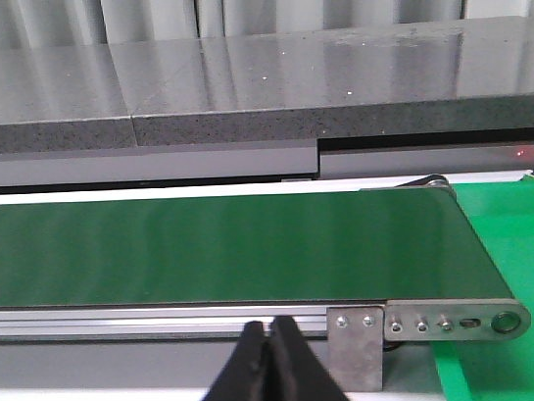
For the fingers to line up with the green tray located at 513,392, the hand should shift 15.2 cm to the right.
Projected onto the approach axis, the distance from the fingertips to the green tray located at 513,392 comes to 15.2 cm.
